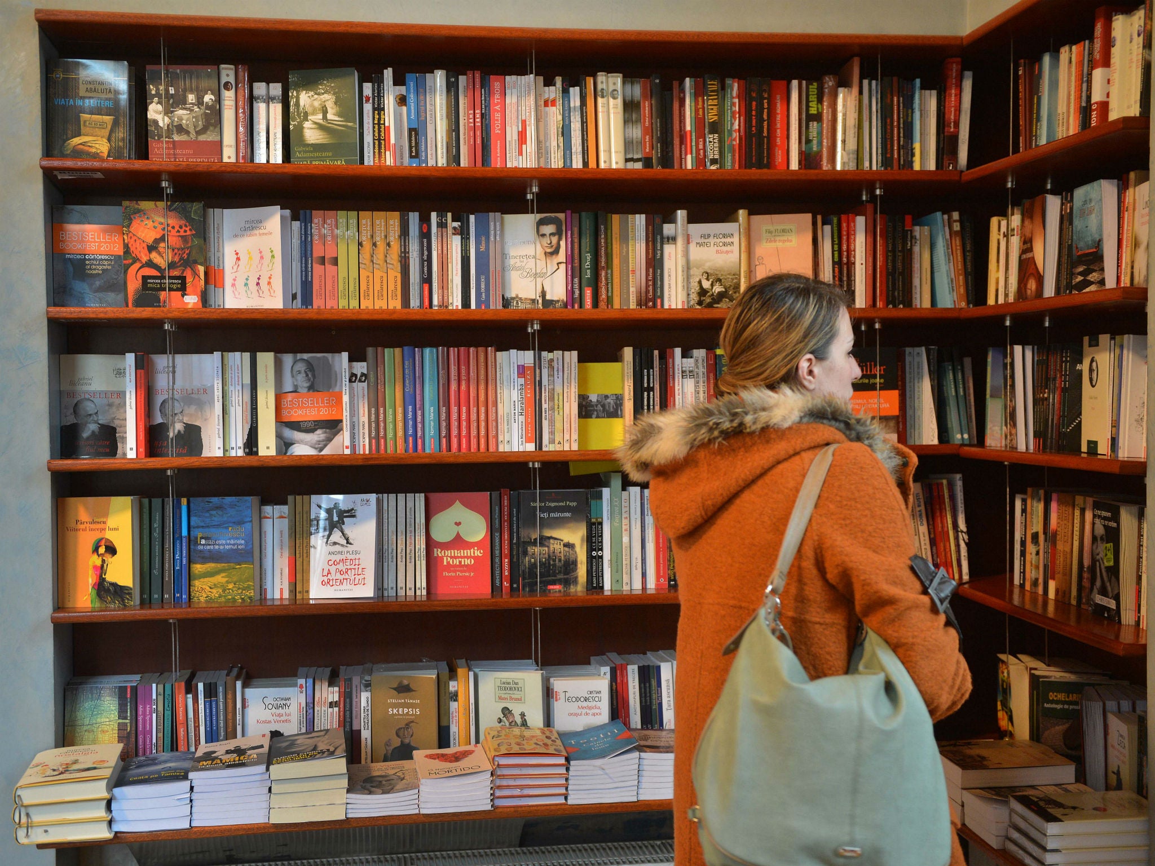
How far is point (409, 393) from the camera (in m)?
2.25
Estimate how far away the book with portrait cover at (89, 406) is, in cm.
220.3
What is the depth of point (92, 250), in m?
2.19
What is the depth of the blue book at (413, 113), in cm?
222.5
